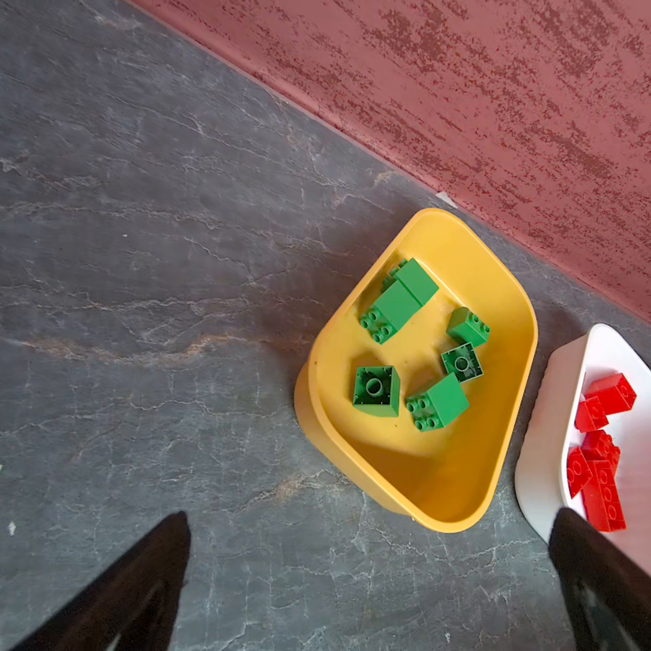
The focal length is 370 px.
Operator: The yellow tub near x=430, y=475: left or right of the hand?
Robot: right
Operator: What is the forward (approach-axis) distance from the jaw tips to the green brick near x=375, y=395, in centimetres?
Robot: about 18 cm
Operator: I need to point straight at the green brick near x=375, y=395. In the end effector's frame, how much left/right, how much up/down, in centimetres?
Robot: 1 cm right and 9 cm down
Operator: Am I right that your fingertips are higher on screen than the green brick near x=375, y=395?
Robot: no
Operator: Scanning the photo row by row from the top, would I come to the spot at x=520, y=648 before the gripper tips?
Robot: no
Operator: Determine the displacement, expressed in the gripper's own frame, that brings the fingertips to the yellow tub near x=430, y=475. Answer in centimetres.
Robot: 5 cm right, 16 cm down and 16 cm forward
